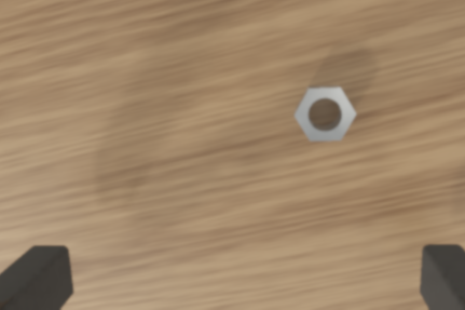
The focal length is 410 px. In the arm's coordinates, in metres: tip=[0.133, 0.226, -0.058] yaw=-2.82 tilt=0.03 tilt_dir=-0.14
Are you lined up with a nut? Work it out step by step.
Nut: at (325, 130)
Going straight down, the gripper lands at: (249, 246)
Offset right in the image ≈ 0.020 m
Offset up in the image ≈ 0.034 m
Image right, in the arm's axes = (cos(yaw), sin(yaw)) = (cos(-2.82), sin(-2.82)) = (-0.949, -0.316)
Image up, in the arm's axes = (-sin(yaw), cos(yaw)) = (0.316, -0.949)
Move = offset right × image right + offset up × image up = 0.020 × (-0.949, -0.316) + 0.034 × (0.316, -0.949) = (-0.008, -0.039) m
Target = tip + move = (0.133, 0.226) + (-0.008, -0.039) = (0.125, 0.187) m
Length of the move = √((-0.008)² + (-0.039)²) = 0.040 m
Lined up (within 0.02 m)? 0.040 ≥ 0.02, so no
